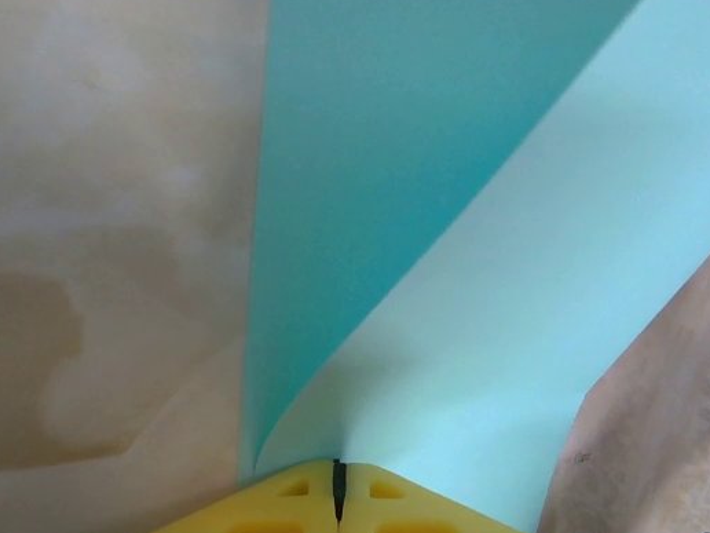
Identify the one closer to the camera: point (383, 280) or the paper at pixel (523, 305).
point (383, 280)

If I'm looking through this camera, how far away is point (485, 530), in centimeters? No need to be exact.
7 centimeters

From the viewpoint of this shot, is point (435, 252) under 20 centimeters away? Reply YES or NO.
YES

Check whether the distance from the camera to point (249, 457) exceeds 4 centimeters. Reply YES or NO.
YES

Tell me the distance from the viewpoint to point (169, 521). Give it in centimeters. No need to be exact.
7 centimeters

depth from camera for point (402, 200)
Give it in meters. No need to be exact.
0.09 meters

